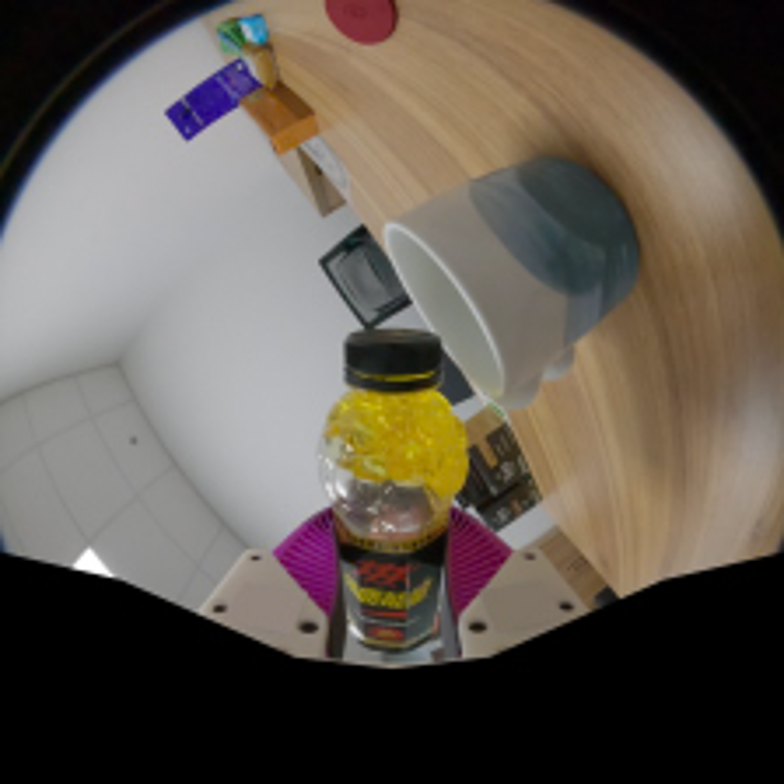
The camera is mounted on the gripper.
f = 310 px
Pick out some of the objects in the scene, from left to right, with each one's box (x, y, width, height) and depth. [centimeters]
- white and grey mug: [385, 158, 255, 252]; 8.1 cm
- black cardboard box: [462, 406, 66, 102]; 57.9 cm
- black cardboard box: [476, 480, 63, 52]; 62.1 cm

